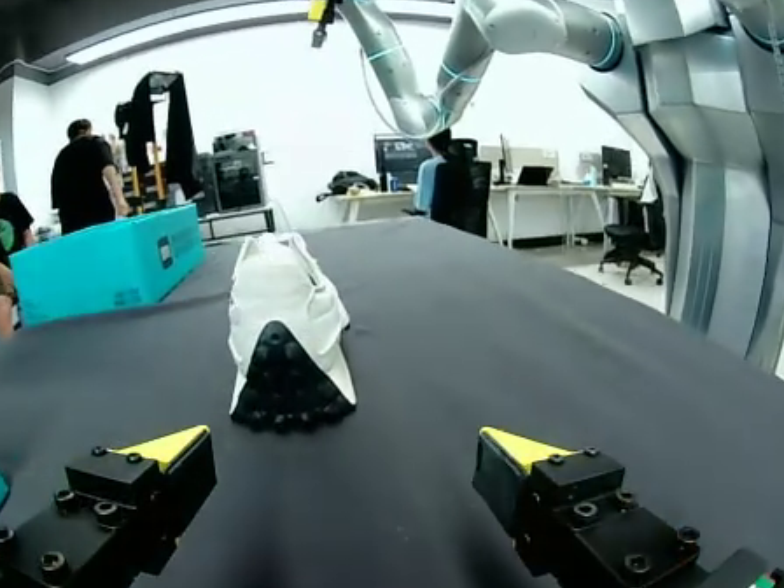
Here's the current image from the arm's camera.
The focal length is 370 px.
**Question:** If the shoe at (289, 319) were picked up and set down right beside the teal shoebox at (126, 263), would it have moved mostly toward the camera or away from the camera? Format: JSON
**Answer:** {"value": "away from the camera"}

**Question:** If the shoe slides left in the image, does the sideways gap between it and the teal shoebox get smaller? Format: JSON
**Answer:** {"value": "yes"}

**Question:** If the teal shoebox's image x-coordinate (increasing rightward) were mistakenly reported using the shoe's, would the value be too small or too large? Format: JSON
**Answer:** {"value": "too large"}

